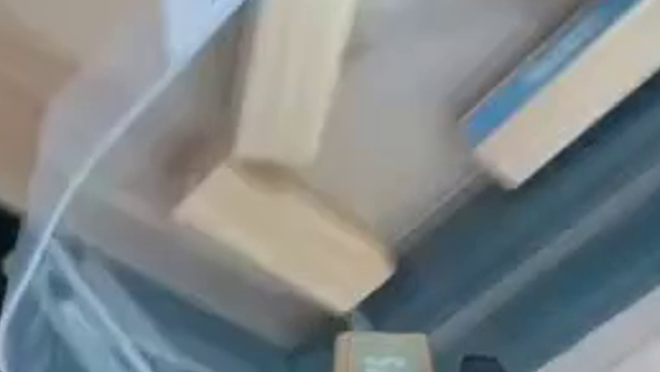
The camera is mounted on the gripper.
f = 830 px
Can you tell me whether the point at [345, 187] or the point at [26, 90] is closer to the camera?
the point at [26, 90]
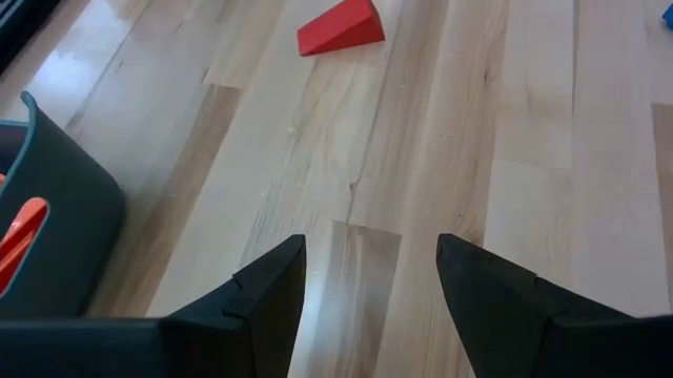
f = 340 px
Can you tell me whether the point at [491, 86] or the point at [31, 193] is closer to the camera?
the point at [31, 193]
